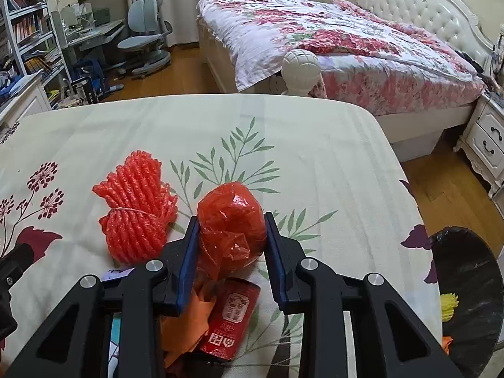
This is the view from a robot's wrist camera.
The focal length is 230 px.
How far should the jaws open to grab the red plastic bag at (232, 237)? -> 0.030 m.
The red plastic bag at (232, 237) is how far from the red can at (230, 315)? -> 0.053 m.
